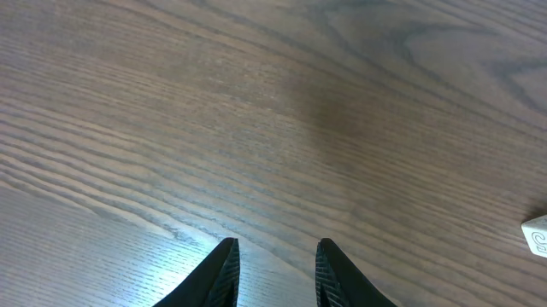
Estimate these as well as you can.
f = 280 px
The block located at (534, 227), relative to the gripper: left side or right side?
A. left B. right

B

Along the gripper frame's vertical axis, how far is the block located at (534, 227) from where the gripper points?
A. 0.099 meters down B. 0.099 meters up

A

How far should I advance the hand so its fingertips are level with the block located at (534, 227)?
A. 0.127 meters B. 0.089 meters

A

